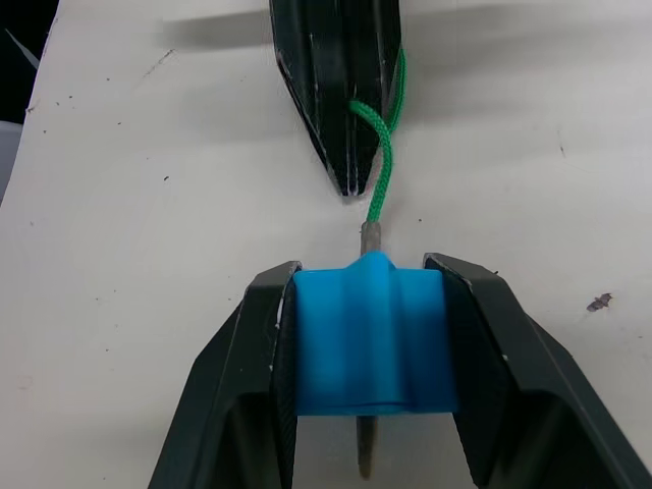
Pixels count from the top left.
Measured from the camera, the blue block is 7.4 cm away.
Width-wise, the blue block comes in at 2.9 cm.
